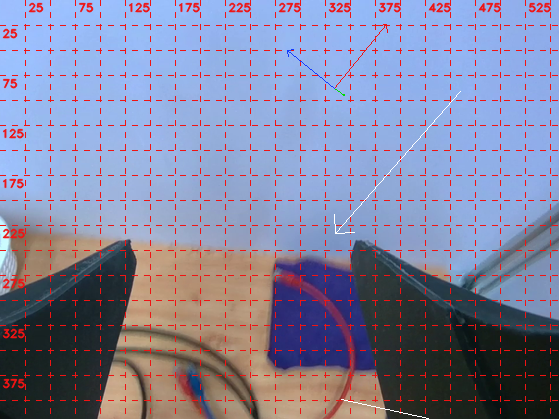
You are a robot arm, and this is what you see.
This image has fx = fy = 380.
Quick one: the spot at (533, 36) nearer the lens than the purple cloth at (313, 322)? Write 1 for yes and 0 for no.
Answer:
1
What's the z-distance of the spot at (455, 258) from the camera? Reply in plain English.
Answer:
The distance from the camera to the spot at (455, 258) is 60.6 centimetres.
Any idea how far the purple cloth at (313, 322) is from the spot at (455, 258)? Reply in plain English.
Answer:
The segment joining the purple cloth at (313, 322) and the spot at (455, 258) has a length of 24.4 centimetres.
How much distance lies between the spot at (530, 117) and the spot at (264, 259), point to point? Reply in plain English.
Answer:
The spot at (530, 117) and the spot at (264, 259) are 38.8 centimetres apart.
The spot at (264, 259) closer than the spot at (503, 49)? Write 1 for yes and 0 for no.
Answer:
0
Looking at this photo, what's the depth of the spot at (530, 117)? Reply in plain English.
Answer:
The spot at (530, 117) appears at a camera distance of 37.8 centimetres.
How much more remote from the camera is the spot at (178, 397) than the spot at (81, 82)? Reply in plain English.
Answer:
Seen from the camera, the spot at (178, 397) lies further off than the spot at (81, 82) by about 15.2 centimetres.
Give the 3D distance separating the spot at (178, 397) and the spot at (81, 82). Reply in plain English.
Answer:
In the real scene, the spot at (178, 397) and the spot at (81, 82) are separated by 40.5 centimetres, point to point.
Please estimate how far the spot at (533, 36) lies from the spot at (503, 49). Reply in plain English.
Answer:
A string stretched from the spot at (533, 36) to the spot at (503, 49) would measure 2.0 centimetres.
